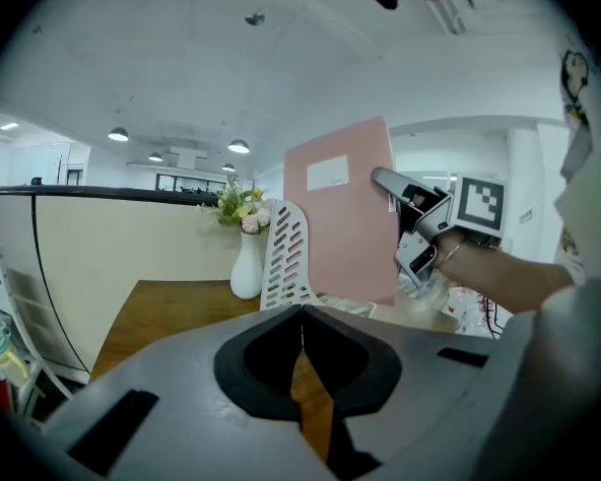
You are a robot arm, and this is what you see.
range to the point at x=209, y=289 (mm):
426
depth to the point at x=287, y=94 (mm):
2431
less depth (the point at x=368, y=204 vs the point at x=327, y=286):
point at x=368, y=204
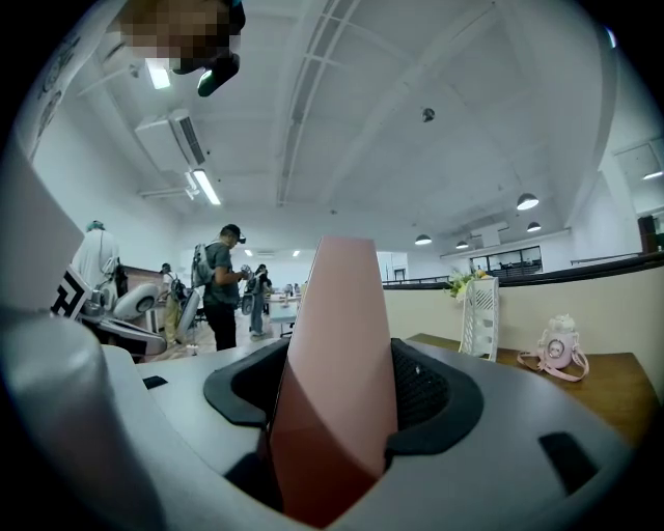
range to the point at x=321, y=197 (mm):
4078
depth to the point at x=351, y=350 (mm):
85
less depth (the point at x=380, y=195 vs the point at x=261, y=331):
point at x=261, y=331
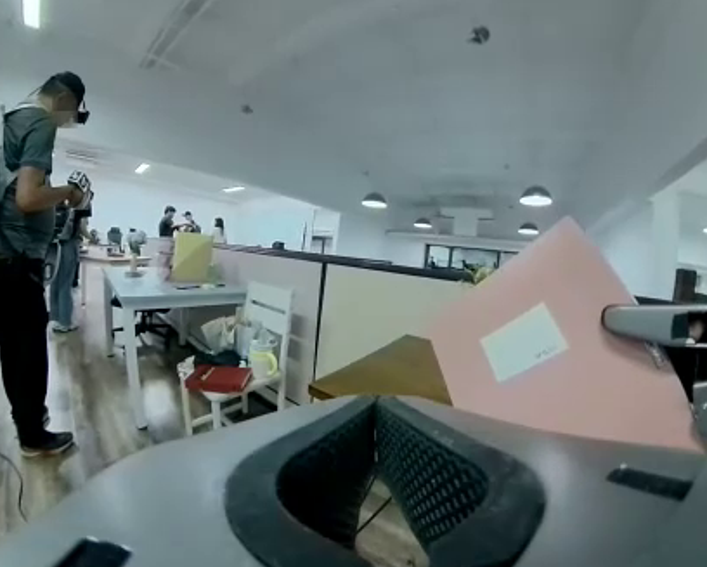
range to the point at x=260, y=78 (mm):
2985
depth to the point at x=217, y=167 (mm):
3664
less depth (the point at x=389, y=214 vs the point at x=241, y=401):
point at x=241, y=401
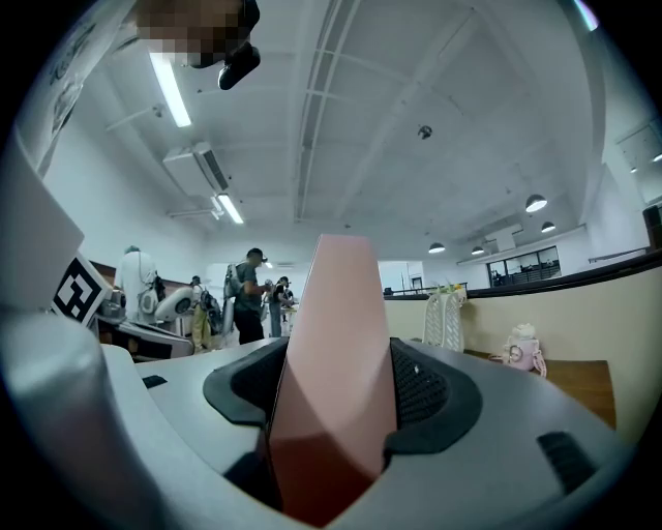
range to the point at x=451, y=153 (mm):
2284
depth to the point at x=246, y=139 (mm):
1848
less depth (the point at x=231, y=165 vs the point at x=382, y=243):
point at x=231, y=165
